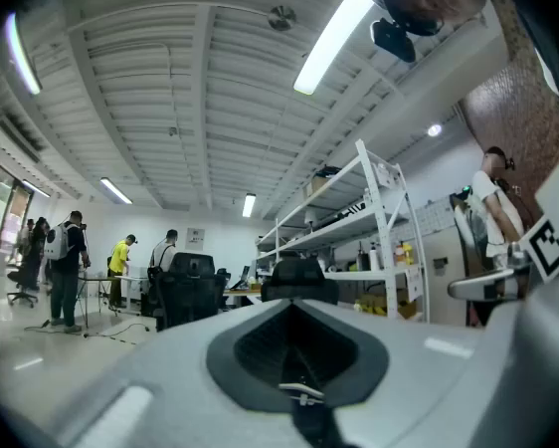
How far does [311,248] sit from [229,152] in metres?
2.019

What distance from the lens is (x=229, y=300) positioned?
3.657m

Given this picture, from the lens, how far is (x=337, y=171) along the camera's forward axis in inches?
63.01

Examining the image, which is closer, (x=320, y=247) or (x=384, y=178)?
(x=384, y=178)

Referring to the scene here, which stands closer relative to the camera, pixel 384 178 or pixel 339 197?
pixel 384 178

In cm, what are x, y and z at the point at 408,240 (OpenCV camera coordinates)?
(199.6, 24.9, 188.4)

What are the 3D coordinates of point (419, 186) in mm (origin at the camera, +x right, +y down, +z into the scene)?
(2102, -578, 1729)

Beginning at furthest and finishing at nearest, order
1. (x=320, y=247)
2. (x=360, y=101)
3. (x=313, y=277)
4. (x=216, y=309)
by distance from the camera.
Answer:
(x=320, y=247), (x=360, y=101), (x=216, y=309), (x=313, y=277)

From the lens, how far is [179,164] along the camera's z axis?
235.1 centimetres

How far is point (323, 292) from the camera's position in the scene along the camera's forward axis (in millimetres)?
850

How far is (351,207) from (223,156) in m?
2.106

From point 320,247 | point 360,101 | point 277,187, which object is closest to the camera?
point 360,101

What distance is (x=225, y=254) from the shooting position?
3.755 m

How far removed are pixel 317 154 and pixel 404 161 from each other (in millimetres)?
1420

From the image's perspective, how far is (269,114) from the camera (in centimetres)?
160.5

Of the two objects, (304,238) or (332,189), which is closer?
(332,189)

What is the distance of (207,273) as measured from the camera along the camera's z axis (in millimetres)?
1036

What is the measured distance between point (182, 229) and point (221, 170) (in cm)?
204.9

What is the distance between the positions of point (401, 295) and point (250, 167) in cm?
272.2

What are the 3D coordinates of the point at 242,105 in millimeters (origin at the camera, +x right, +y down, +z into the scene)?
(-440, -1379, 1461)

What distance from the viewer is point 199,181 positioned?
2.911m

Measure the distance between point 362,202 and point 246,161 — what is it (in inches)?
75.95

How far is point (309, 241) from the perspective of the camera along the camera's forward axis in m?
1.730
